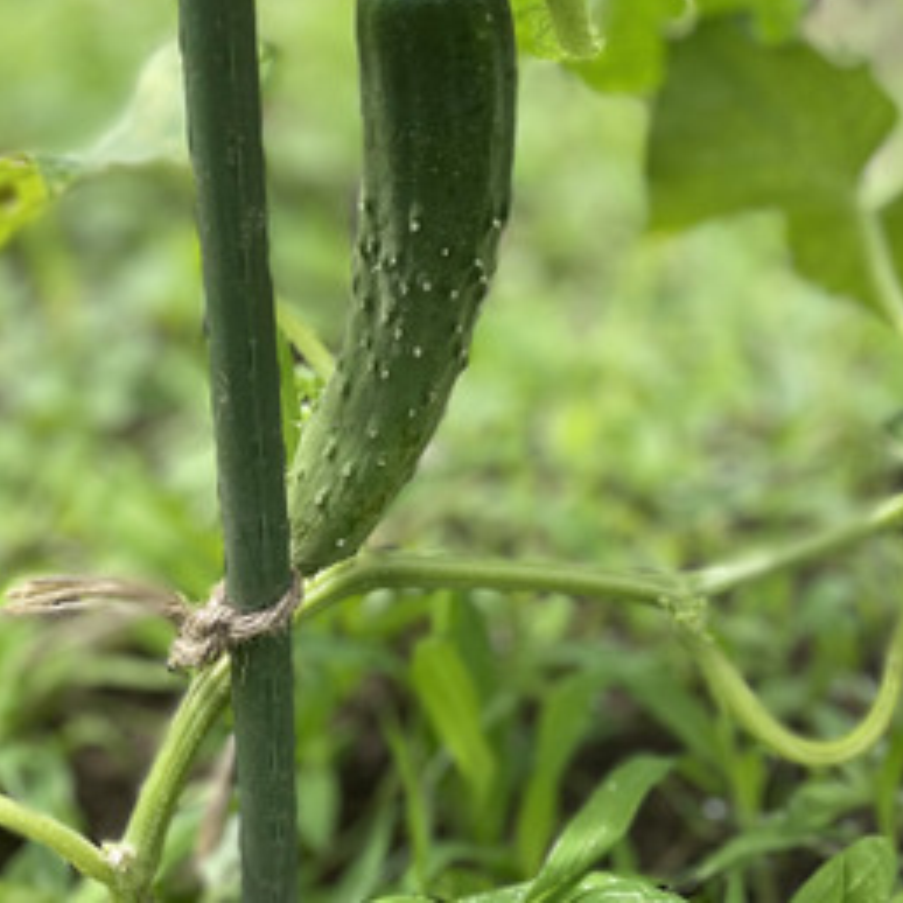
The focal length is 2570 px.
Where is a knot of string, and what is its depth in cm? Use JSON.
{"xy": [187, 617], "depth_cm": 64.8}
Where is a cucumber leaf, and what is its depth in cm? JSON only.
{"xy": [799, 159], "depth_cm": 86.0}
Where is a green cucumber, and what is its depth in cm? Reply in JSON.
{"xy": [411, 229], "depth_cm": 64.4}
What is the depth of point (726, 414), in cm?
114.1
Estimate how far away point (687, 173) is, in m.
0.863
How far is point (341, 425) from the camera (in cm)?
66.3
